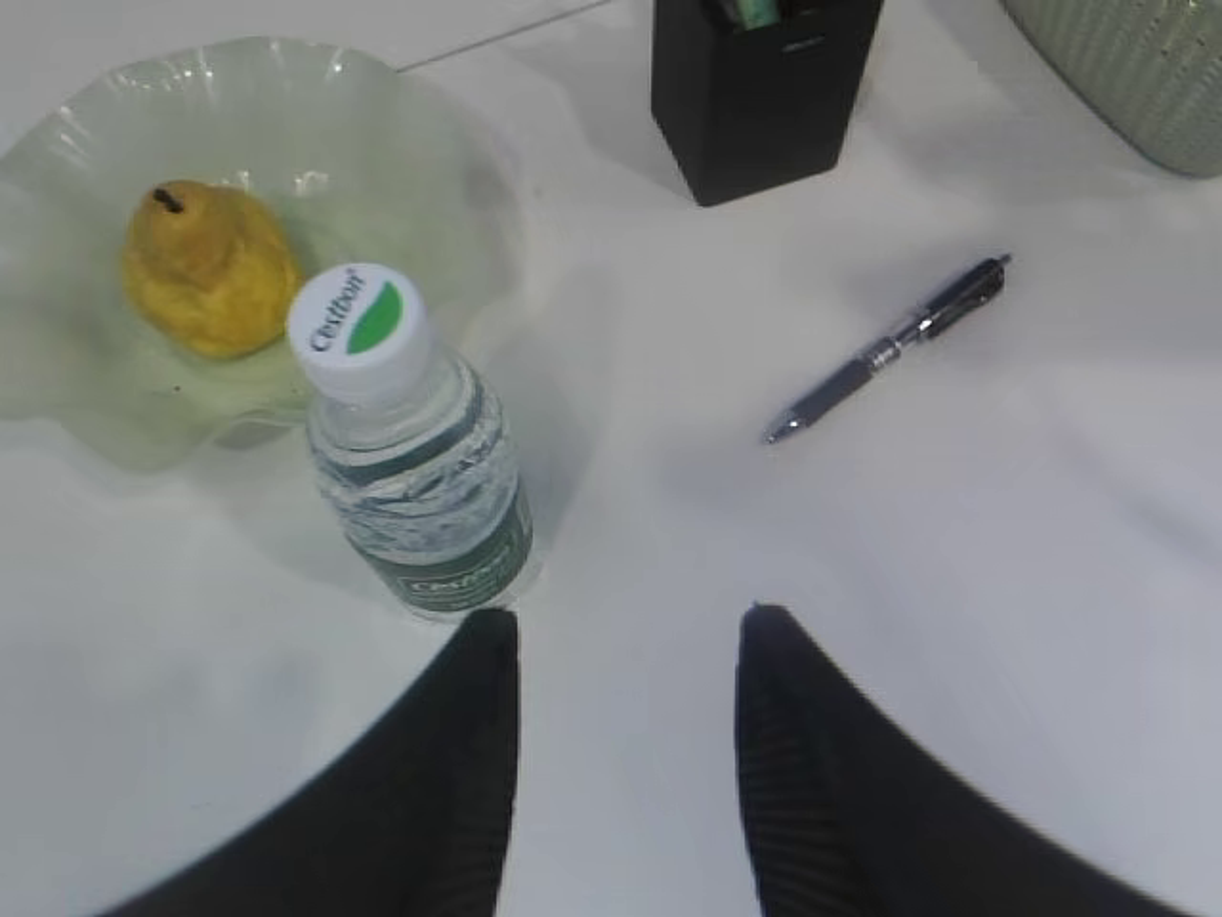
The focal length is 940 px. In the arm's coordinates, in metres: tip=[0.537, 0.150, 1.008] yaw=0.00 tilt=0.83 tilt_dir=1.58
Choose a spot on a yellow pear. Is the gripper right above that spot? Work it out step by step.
Yellow pear: pixel (210, 268)
Spot straight below the gripper: (623, 820)
Offset right in the image ≈ -0.163 m
Offset up in the image ≈ 0.196 m
Image right, in the arm's axes = (cos(yaw), sin(yaw)) = (cos(0.00), sin(0.00)) = (1.000, 0.000)
Image up, in the arm's axes = (-sin(yaw), cos(yaw)) = (0.000, 1.000)
Move = offset right × image right + offset up × image up = -0.163 × (1.000, 0.000) + 0.196 × (0.000, 1.000) = (-0.163, 0.196) m
Target = tip + move = (0.537, 0.150) + (-0.163, 0.196) = (0.374, 0.346) m
Length of the move = √((-0.163)² + 0.196²) = 0.255 m
Lined up (within 0.02 m)? 0.255 ≥ 0.02, so no
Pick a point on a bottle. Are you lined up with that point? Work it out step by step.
Bottle: pixel (409, 430)
Spot straight below the gripper: (623, 820)
Offset right in the image ≈ -0.057 m
Offset up in the image ≈ 0.084 m
Image right, in the arm's axes = (cos(yaw), sin(yaw)) = (cos(0.00), sin(0.00)) = (1.000, 0.000)
Image up, in the arm's axes = (-sin(yaw), cos(yaw)) = (0.000, 1.000)
Move = offset right × image right + offset up × image up = -0.057 × (1.000, 0.000) + 0.084 × (0.000, 1.000) = (-0.057, 0.084) m
Target = tip + move = (0.537, 0.150) + (-0.057, 0.084) = (0.480, 0.234) m
Length of the move = √((-0.057)² + 0.084²) = 0.102 m
Lined up (within 0.02 m)? 0.102 ≥ 0.02, so no
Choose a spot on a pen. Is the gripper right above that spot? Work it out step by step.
Pen: pixel (978, 287)
Spot straight below the gripper: (623, 820)
Offset right in the image ≈ 0.157 m
Offset up in the image ≈ 0.221 m
Image right, in the arm's axes = (cos(yaw), sin(yaw)) = (cos(0.00), sin(0.00)) = (1.000, 0.000)
Image up, in the arm's axes = (-sin(yaw), cos(yaw)) = (0.000, 1.000)
Move = offset right × image right + offset up × image up = 0.157 × (1.000, 0.000) + 0.221 × (0.000, 1.000) = (0.157, 0.221) m
Target = tip + move = (0.537, 0.150) + (0.157, 0.221) = (0.694, 0.371) m
Length of the move = √(0.157² + 0.221²) = 0.271 m
Lined up (within 0.02 m)? 0.271 ≥ 0.02, so no
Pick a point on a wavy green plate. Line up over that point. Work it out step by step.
Wavy green plate: pixel (346, 144)
Spot straight below the gripper: (623, 820)
Offset right in the image ≈ -0.133 m
Offset up in the image ≈ 0.296 m
Image right, in the arm's axes = (cos(yaw), sin(yaw)) = (cos(0.00), sin(0.00)) = (1.000, 0.000)
Image up, in the arm's axes = (-sin(yaw), cos(yaw)) = (0.000, 1.000)
Move = offset right × image right + offset up × image up = -0.133 × (1.000, 0.000) + 0.296 × (0.000, 1.000) = (-0.133, 0.296) m
Target = tip + move = (0.537, 0.150) + (-0.133, 0.296) = (0.404, 0.446) m
Length of the move = √((-0.133)² + 0.296²) = 0.325 m
Already lined up (within 0.02 m)? 0.325 ≥ 0.02, so no
